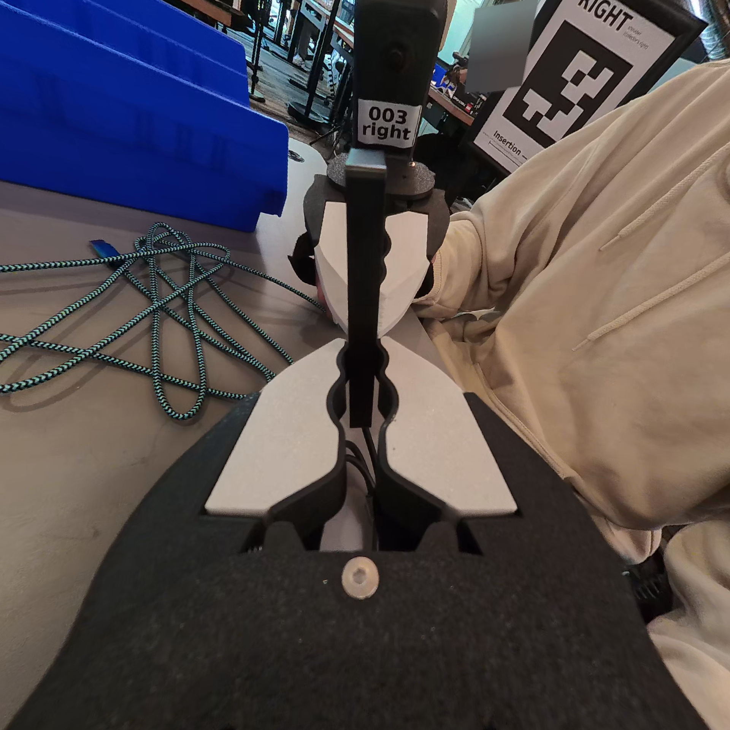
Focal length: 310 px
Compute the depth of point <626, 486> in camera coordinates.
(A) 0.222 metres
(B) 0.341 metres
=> (B)
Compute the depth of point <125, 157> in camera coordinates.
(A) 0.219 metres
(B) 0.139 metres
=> (A)
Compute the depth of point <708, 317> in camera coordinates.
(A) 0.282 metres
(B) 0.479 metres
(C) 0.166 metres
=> (A)
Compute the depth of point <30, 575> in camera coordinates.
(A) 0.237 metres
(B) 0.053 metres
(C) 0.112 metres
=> (C)
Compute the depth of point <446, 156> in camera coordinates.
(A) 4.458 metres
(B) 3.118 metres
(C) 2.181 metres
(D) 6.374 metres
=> (C)
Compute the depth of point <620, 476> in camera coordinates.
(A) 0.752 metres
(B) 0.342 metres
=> (B)
